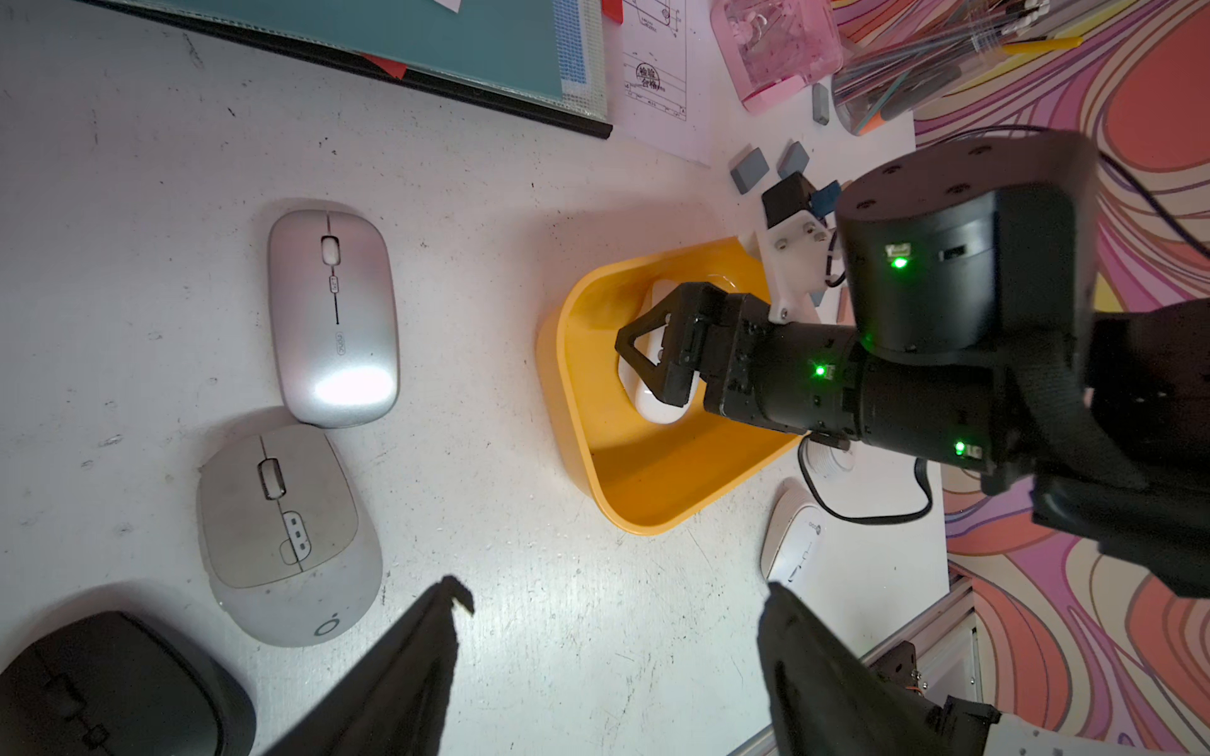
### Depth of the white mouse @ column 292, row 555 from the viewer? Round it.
approximately 20 centimetres

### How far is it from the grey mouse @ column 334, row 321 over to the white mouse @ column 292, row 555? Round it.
approximately 11 centimetres

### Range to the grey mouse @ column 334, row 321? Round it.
approximately 22 centimetres

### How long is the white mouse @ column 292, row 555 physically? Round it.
approximately 10 centimetres

